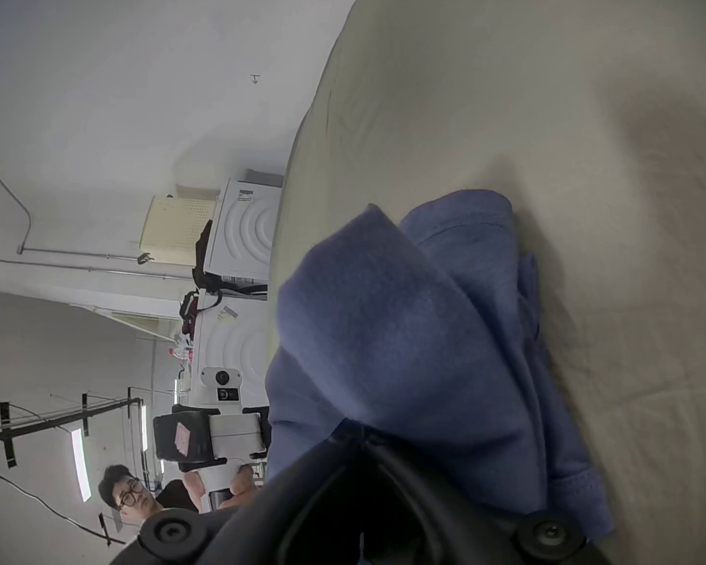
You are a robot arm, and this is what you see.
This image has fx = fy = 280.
Which of the point at x=208, y=288 and the point at x=502, y=98 is the camera farther from?
Answer: The point at x=208, y=288.
I want to know how far the point at x=328, y=476 is from the camera.
Answer: 66 mm.
I want to know how far the point at x=281, y=129 is from the camera.
Answer: 1193 mm.
camera-to-point at x=342, y=170 minus camera-to-point at x=310, y=468?
Answer: 211 mm.
